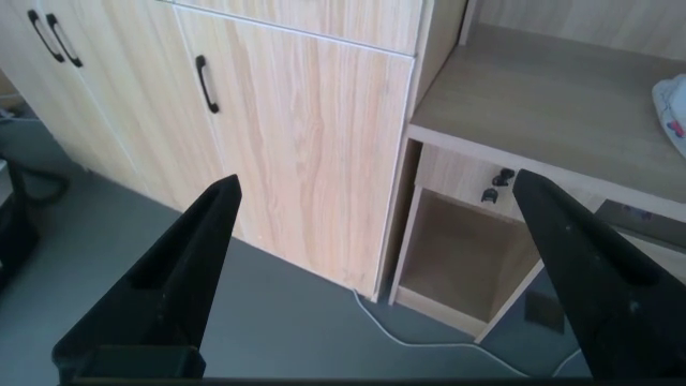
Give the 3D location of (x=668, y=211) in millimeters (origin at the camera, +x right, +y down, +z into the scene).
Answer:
(450, 7, 482)

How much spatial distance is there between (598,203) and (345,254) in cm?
57.0

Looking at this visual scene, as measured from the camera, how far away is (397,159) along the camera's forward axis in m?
0.63

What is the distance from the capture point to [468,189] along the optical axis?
0.62 metres

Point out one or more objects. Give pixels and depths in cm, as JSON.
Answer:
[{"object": "wooden cabinets", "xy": [300, 128], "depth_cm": 67.9}]

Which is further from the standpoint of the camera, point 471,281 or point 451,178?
point 471,281

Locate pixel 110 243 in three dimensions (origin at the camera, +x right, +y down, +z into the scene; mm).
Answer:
(-815, 133, 1231)

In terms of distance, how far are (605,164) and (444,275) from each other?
58.4 centimetres

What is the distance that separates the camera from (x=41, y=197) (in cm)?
136.2

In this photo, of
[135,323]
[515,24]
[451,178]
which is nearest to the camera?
[135,323]

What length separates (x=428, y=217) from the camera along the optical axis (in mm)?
1142

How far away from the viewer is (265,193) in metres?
0.90

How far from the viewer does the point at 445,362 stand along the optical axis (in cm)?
99.7

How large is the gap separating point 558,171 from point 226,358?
3.107 feet

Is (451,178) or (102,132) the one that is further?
(102,132)

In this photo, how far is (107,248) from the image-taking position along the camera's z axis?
3.999ft

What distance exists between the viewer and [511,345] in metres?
1.02

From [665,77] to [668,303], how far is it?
2.810 feet
